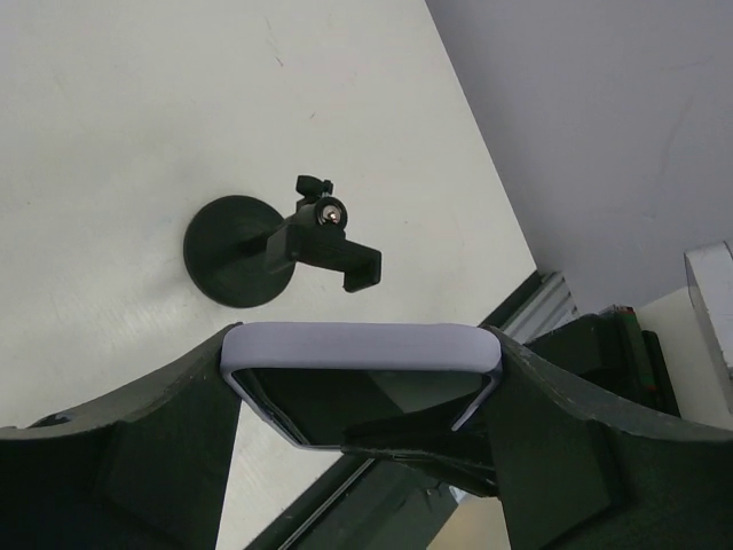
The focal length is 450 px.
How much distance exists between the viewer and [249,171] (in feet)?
1.520

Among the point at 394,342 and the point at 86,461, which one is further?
the point at 394,342

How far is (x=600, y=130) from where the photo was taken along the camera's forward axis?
2.064ft

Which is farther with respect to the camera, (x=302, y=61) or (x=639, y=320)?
(x=302, y=61)

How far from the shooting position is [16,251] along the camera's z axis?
0.342 m

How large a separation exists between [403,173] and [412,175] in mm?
16

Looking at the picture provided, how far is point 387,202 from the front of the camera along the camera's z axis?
569 mm

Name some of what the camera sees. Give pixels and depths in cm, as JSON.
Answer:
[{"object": "phone stand", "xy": [245, 253], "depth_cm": 43.4}]

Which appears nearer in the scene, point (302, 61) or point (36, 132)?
point (36, 132)

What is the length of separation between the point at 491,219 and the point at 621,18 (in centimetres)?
29.7

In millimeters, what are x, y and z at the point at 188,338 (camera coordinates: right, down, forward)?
(-166, 51, 410)

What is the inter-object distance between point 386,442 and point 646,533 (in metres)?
0.136

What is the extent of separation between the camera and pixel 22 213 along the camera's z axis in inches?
13.66

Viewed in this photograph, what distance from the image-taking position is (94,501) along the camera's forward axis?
63 millimetres

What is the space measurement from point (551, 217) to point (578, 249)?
6.9 centimetres

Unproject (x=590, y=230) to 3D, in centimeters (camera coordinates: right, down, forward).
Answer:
(35.2, -8.2, 71.1)

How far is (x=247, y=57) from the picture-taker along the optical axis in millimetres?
477

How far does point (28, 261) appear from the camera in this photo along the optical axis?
346mm
